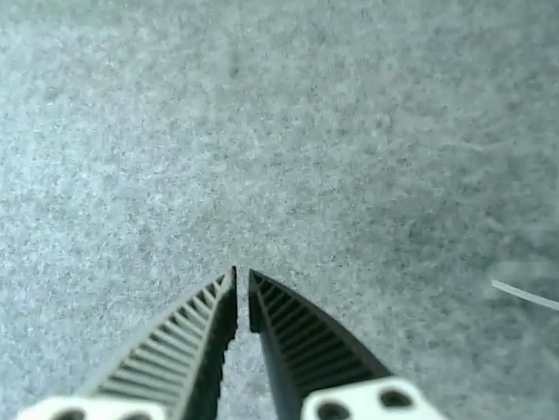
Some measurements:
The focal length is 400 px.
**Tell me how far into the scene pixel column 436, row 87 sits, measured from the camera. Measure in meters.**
Depth: 0.197 m.

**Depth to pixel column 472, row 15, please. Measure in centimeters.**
Close to 19.7 cm.

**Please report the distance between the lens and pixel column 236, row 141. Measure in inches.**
Looks like 8.7 in.

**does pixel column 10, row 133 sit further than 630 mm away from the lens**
No.

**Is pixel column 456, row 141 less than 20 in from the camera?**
Yes.

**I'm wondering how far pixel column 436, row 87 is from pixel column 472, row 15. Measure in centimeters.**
Around 3.9 cm.

